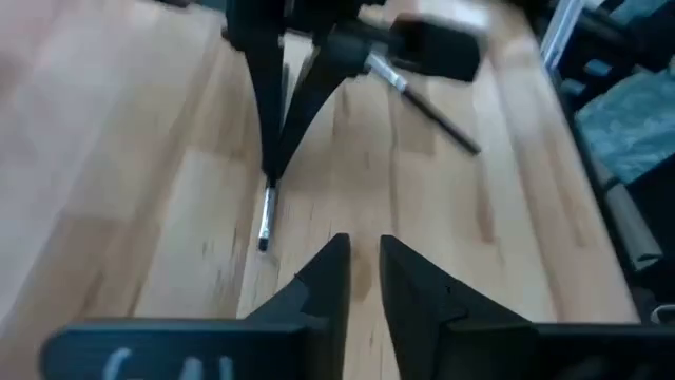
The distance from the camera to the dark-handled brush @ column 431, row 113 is 290 millimetres.
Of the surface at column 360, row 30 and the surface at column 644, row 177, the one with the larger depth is the surface at column 644, row 177.
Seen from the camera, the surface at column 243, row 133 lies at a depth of 215 millimetres.
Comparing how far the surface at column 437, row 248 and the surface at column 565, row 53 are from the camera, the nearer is the surface at column 437, row 248.
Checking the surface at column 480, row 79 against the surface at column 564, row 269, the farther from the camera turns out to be the surface at column 480, row 79.
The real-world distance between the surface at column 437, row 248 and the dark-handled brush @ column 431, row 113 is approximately 121 millimetres.
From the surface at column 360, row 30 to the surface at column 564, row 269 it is 242 millimetres.
